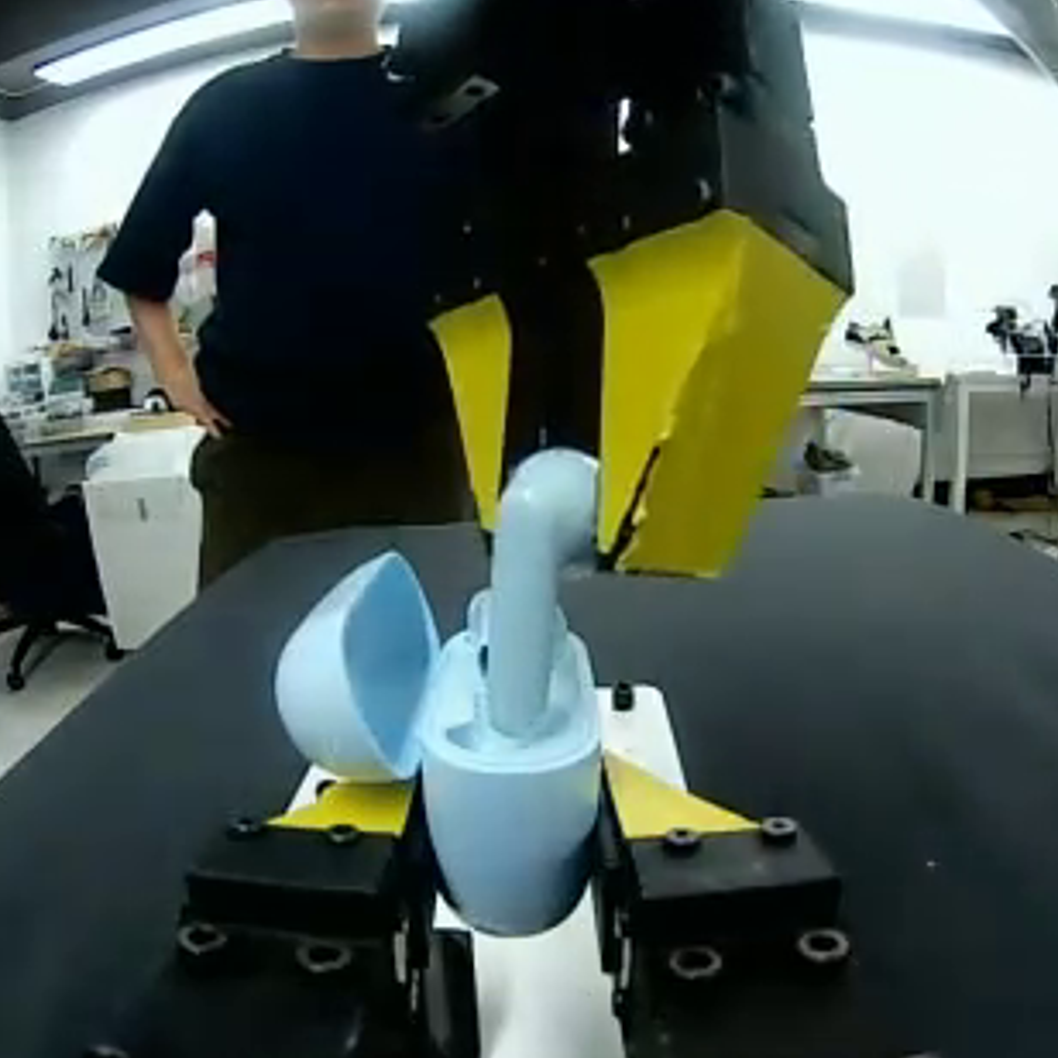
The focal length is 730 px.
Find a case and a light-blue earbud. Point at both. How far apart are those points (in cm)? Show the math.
Case: at (510, 808), depth ≈ 8.1 cm
Light-blue earbud: at (544, 544), depth ≈ 8.0 cm
Difference across the image ≈ 3.3 cm
Depth difference = 8.1 − 8.0 = 0.1 cm
Total distance = √(difference across the image² + depth difference²) = √(3.3² + 0.1²) = 3.3 cm
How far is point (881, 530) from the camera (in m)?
0.595
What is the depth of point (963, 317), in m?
2.844
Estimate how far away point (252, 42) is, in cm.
284.7
